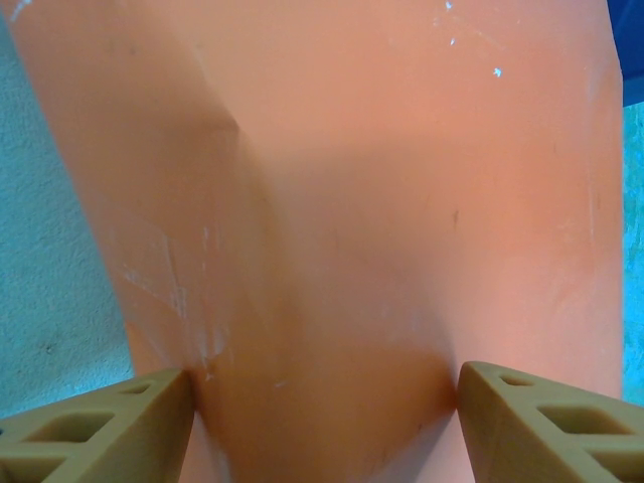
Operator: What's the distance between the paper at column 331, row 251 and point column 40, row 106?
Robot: 3.1 in
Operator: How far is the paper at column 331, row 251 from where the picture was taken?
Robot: 3.3 in
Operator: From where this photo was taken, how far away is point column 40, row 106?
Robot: 3.7 in
